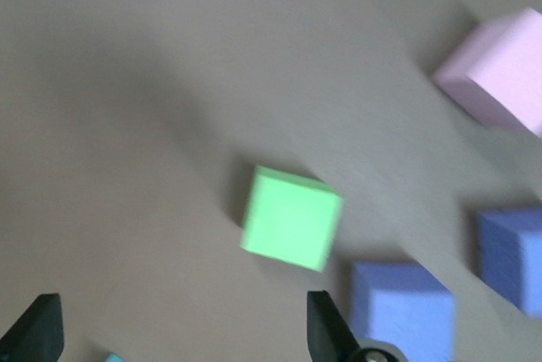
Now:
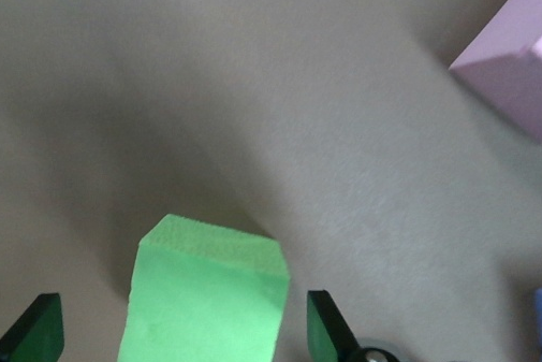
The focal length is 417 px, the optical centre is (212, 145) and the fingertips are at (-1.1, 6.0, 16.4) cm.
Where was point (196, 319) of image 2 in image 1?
[287, 218]
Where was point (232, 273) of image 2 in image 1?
[306, 194]
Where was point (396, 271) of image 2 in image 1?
[396, 200]
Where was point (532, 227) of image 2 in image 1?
[478, 176]
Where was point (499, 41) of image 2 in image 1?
[456, 66]
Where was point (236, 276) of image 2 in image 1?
[308, 195]
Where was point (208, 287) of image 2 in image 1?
[293, 200]
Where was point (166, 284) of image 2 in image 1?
[271, 198]
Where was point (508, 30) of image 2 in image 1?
[460, 59]
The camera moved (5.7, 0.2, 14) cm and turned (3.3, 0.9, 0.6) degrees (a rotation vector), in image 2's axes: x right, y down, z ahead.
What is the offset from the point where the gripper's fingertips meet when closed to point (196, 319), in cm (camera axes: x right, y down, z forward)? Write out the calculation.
In image 1: (287, 218)
Lens distortion: small
With the camera's turn undone = (287, 218) rotated by (-3.3, -0.9, -0.6) degrees = (282, 242)
Parallax in x = 282 − 196 = 86 px
Pixels from centre = 282 − 212 = 70 px
Depth = (focal length × move right − pixels from centre × move ahead) ÷ parallax = (417 × 5.7 − 70 × 14) ÷ 86 = (2376.9 − 980) ÷ 86 = 1396.9 ÷ 86 = 16.2 cm
Right of the camera = (x − centre x) × depth ÷ focal length = (196 − 212) × 16.2 ÷ 417 = -0.6 cm
Down from the camera = (y − centre y) × depth ÷ focal length = (319 − 145) × 16.2 ÷ 417 = 6.8 cm
From the fingertips = (right, down, depth) − fingertips = (-0.6, 6.8, 16.2) − (-1.1, 6.0, 16.4) = (0.5, 0.8, -0.2) cm
Between the fingers? yes
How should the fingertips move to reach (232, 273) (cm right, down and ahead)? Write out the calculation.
In image 1: (306, 194)
Lens distortion: small
With the camera's turn undone = (306, 194) rotated by (-3.3, -0.9, -0.6) degrees = (301, 217)
Parallax in x = 301 − 232 = 69 px
Pixels from centre = 301 − 212 = 89 px
Depth = (focal length × move right − pixels from centre × move ahead) ÷ parallax = (417 × 5.7 − 89 × 14) ÷ 69 = (2376.9 − 1246) ÷ 69 = 1130.9 ÷ 69 = 16.4 cm
Right of the camera = (x − centre x) × depth ÷ focal length = (232 − 212) × 16.4 ÷ 417 = 0.8 cm
Down from the camera = (y − centre y) × depth ÷ focal length = (273 − 145) × 16.4 ÷ 417 = 5.0 cm
From the fingertips = (right, down, depth) − fingertips = (0.8, 5.0, 16.4) − (-1.1, 6.0, 16.4) = (1.9, -1.0, 0.0) cm
Between the fingers? yes
